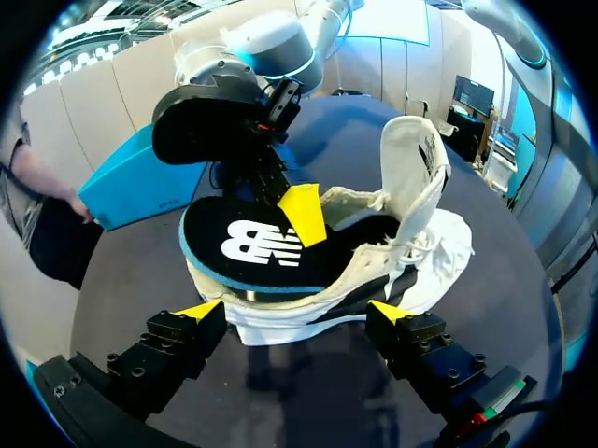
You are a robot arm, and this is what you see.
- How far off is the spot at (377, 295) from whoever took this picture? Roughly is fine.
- 13 cm
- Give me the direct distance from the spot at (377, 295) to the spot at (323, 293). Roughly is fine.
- 5 cm
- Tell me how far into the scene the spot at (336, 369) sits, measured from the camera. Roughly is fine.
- 15 cm
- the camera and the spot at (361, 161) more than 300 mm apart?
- yes
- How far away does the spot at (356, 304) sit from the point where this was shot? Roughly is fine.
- 13 cm
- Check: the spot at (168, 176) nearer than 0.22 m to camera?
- no
